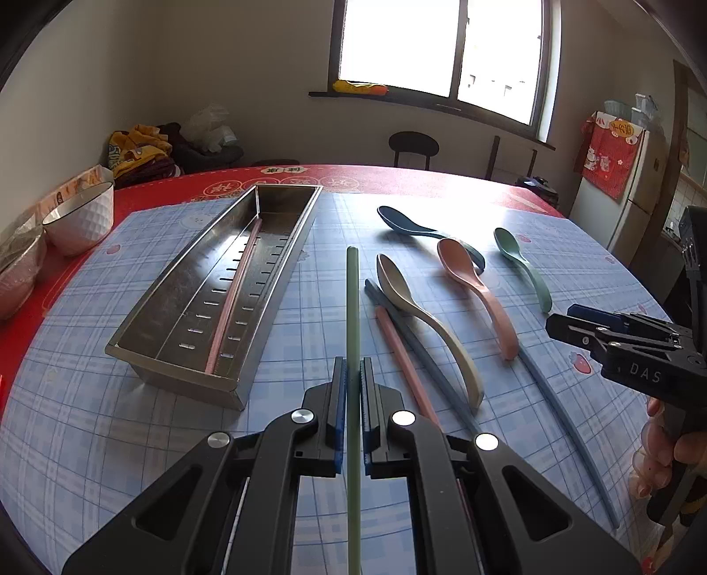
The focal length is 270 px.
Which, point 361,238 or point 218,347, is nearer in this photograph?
point 218,347

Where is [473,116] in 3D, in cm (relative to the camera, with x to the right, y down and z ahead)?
(66.4, -96.3, 114.0)

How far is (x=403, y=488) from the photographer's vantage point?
115mm

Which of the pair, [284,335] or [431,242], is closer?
[284,335]

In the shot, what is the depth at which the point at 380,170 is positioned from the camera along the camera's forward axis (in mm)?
569

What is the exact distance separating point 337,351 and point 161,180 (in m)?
0.631

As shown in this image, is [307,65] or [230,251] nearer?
[230,251]

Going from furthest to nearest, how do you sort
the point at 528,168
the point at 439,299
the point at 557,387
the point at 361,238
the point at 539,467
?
the point at 528,168, the point at 361,238, the point at 439,299, the point at 557,387, the point at 539,467

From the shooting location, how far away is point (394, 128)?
1.153m

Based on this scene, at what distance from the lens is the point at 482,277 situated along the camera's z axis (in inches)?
10.72

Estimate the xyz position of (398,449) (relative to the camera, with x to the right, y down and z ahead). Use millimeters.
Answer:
(13, 43, 66)

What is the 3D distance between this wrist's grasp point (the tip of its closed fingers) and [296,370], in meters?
0.055

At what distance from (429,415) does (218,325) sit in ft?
0.536

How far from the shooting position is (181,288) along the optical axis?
0.632 ft

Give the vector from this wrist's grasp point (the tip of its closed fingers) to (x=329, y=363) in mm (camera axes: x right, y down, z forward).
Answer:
(-14, 11, 46)

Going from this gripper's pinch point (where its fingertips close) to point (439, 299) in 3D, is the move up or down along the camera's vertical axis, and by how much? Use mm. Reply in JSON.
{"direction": "up", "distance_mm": 30}

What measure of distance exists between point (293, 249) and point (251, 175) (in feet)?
1.260

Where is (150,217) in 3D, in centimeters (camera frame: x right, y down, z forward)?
(-32.6, -12.4, 33.9)

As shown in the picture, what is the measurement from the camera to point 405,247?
0.990 feet

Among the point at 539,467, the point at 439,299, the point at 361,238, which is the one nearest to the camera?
the point at 539,467

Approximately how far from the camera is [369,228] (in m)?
0.332

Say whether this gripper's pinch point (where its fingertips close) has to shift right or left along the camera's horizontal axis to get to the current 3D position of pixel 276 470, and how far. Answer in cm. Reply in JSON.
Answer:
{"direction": "left", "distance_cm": 1.7}

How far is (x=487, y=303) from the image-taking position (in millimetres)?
209

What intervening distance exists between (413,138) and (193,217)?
3.745ft

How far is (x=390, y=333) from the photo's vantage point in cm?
19.6

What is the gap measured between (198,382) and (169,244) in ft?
0.821

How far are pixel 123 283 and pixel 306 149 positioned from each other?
115.7cm
